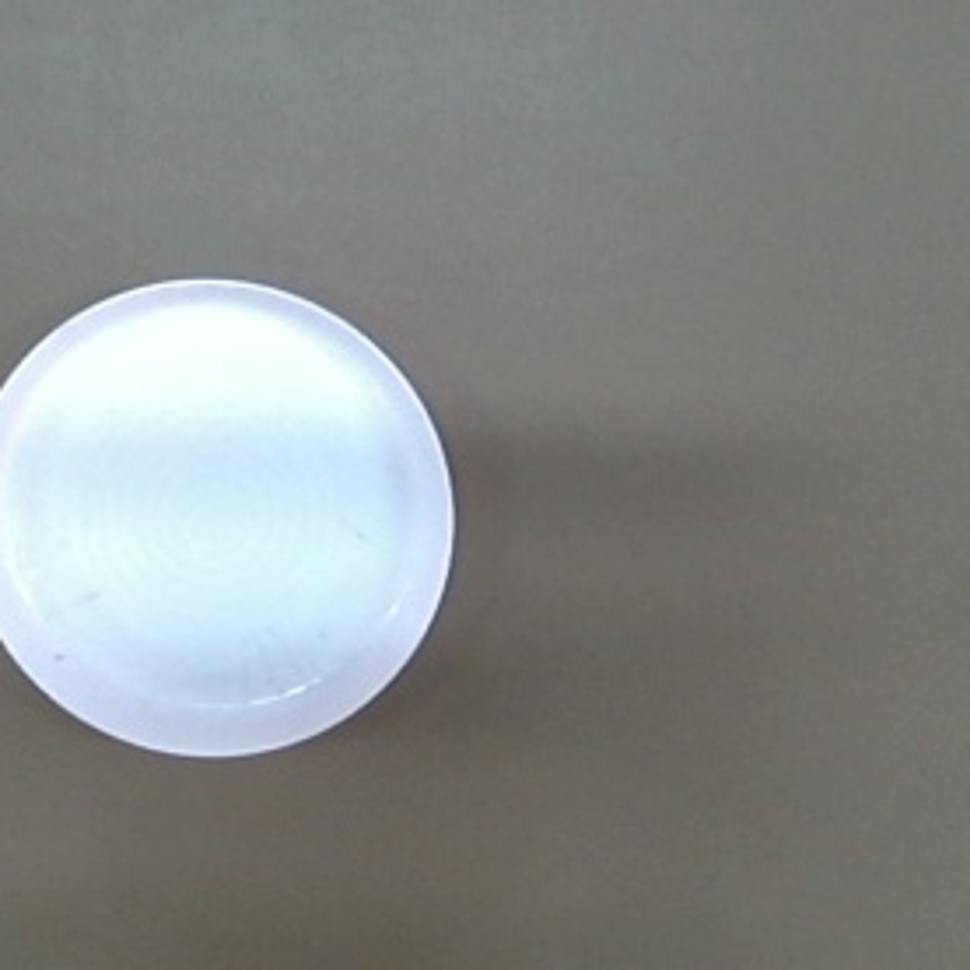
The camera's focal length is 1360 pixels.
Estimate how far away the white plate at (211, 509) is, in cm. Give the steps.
Actual size ≈ 18.4 cm
Edges: (210, 281), (210, 754)
Size in the image = 754 − 281 = 473 px
Depth = focal length × actual size / size in the image = 1360 × 18.4 / 473 = 52.9 cm
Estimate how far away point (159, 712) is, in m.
0.538
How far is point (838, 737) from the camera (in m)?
0.546
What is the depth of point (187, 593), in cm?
53.4
